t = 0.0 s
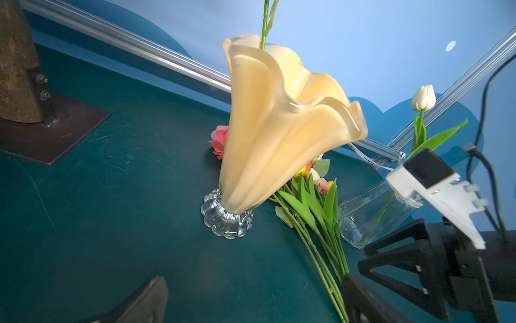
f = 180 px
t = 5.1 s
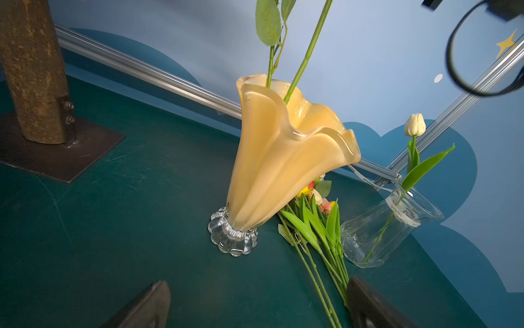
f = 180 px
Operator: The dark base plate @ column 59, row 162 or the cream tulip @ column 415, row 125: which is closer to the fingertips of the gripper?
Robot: The dark base plate.
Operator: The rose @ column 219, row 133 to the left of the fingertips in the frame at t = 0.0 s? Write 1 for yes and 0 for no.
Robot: 1
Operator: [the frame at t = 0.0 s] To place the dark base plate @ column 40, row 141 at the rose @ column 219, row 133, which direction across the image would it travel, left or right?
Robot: Right.
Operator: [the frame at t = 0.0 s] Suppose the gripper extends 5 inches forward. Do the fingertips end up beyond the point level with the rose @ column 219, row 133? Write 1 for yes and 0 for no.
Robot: 0
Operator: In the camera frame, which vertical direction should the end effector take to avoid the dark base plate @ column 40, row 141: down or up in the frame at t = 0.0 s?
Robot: Down.
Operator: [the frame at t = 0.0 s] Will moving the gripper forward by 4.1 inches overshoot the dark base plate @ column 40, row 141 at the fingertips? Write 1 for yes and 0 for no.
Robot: 0
